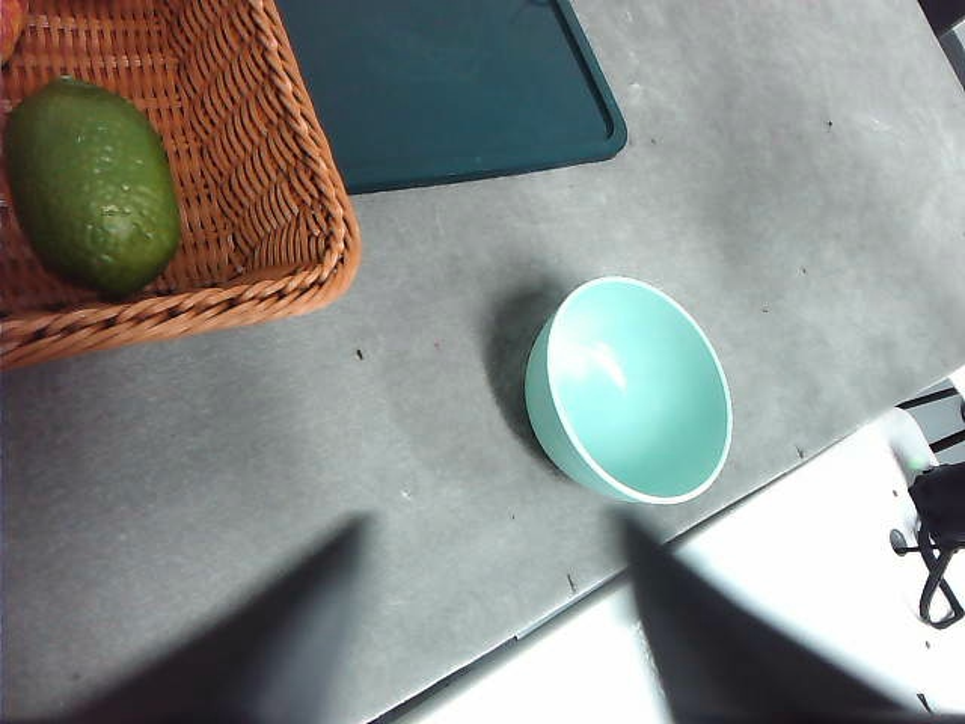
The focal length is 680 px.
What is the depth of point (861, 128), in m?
0.689
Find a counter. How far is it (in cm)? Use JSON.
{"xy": [377, 453], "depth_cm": 32.3}
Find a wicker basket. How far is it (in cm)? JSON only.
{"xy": [287, 181], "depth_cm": 29.7}
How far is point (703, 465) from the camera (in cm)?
36.2
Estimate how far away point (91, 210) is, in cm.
23.7
